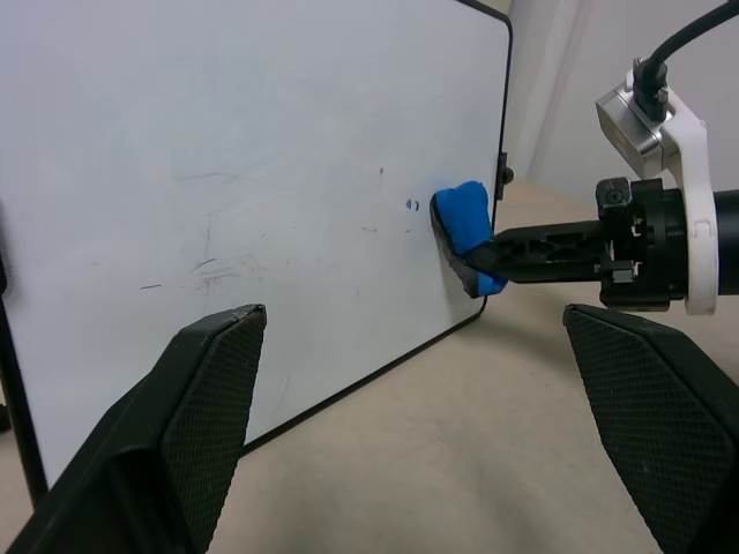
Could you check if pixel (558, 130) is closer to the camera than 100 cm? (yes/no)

Yes

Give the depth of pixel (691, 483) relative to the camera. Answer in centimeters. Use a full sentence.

In this image, the depth of pixel (691, 483) is roughly 6 cm.

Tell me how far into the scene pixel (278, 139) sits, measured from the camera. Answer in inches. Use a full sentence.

In camera coordinates, pixel (278, 139) has a depth of 7 in.

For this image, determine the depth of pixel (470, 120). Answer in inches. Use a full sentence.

The camera sees pixel (470, 120) at a depth of 10 in.

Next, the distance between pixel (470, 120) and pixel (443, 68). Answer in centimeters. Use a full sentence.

The estimated distance from pixel (443, 68) to pixel (470, 120) is 4 cm.

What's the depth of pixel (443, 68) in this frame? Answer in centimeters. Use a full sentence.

The distance between the lens and pixel (443, 68) is 24 cm.

